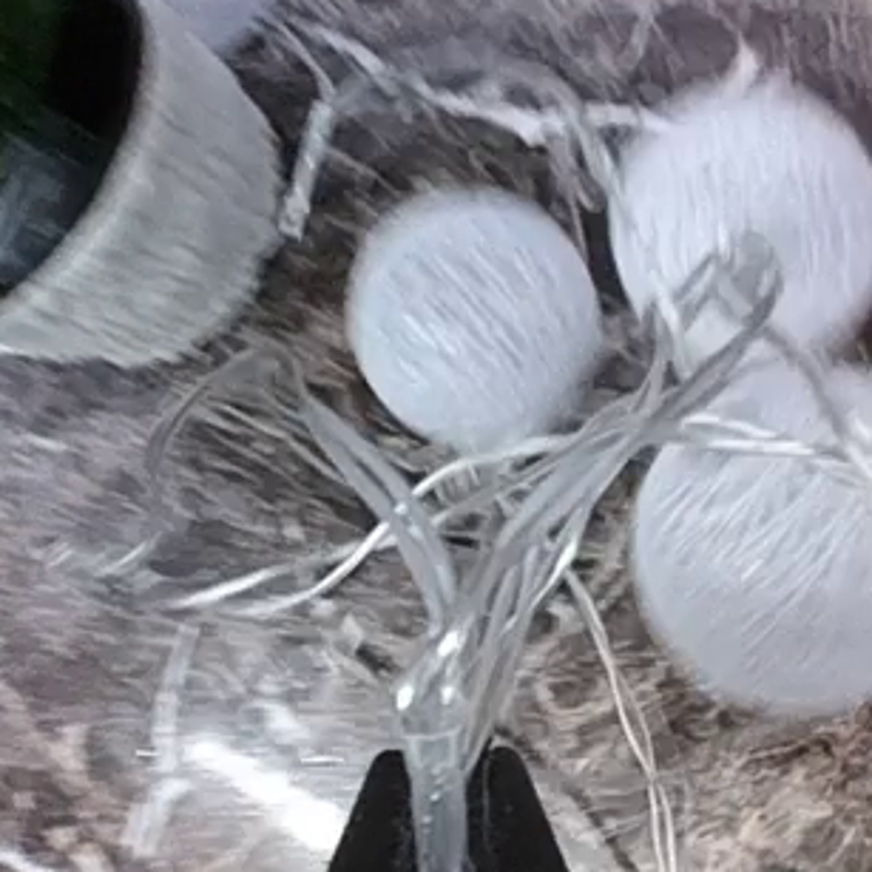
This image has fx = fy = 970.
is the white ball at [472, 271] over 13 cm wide No.
